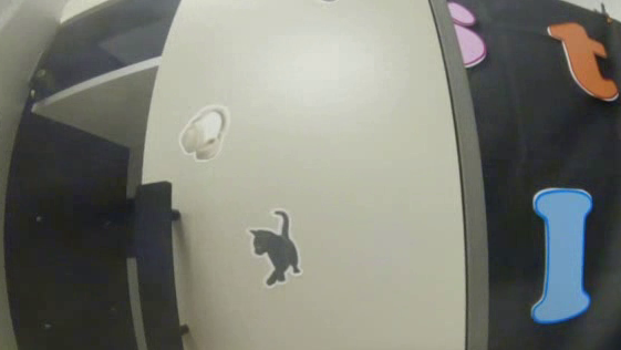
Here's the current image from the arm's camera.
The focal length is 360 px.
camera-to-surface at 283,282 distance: 9.4 inches
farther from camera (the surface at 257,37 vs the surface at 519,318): the surface at 519,318
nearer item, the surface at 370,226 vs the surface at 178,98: the surface at 370,226
